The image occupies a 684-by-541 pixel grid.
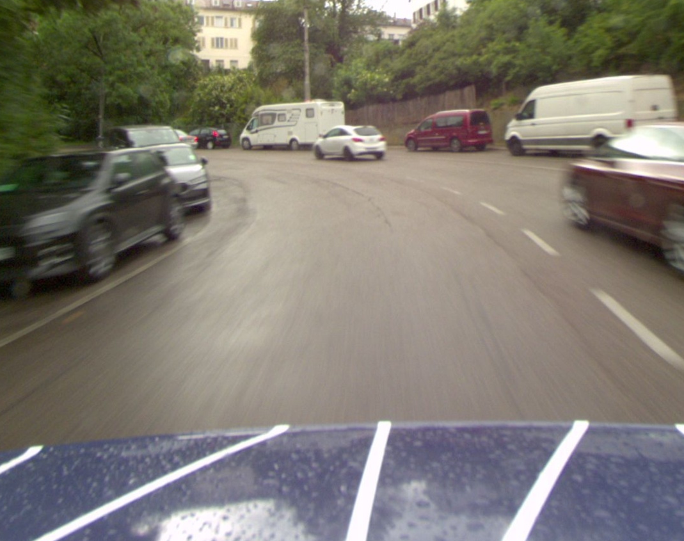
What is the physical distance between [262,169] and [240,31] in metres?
58.8

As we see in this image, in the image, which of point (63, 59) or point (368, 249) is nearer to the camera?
point (368, 249)

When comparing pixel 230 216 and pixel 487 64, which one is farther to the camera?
pixel 487 64

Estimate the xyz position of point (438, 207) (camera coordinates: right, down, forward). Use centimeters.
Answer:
(187, -118, 1098)

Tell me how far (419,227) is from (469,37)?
27.9m

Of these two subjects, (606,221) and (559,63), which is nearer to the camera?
(606,221)

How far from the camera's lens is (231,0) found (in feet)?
245

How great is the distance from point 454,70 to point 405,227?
24.7m

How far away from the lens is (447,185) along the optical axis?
47.8 ft

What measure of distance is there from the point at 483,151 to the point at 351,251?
1965 cm

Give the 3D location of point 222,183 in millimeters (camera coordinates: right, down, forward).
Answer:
(-3813, -2833, 19073)

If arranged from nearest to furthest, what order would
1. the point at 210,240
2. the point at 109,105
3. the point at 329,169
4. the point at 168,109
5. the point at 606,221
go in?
the point at 606,221
the point at 210,240
the point at 329,169
the point at 109,105
the point at 168,109

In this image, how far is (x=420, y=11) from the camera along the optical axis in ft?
202

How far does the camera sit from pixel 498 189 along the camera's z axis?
13.1m

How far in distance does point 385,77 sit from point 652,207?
32072mm

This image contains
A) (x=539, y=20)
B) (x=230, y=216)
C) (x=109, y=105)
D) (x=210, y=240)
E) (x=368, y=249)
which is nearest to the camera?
(x=368, y=249)

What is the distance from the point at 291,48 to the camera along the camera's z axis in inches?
2163

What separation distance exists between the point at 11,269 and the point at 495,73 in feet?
84.8

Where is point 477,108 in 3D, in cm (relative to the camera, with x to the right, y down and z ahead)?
(747, -862, 3025)

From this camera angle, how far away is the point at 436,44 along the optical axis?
34357 millimetres

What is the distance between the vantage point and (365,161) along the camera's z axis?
23.8 m

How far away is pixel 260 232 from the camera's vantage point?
33.5 feet

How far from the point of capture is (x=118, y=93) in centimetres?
3850
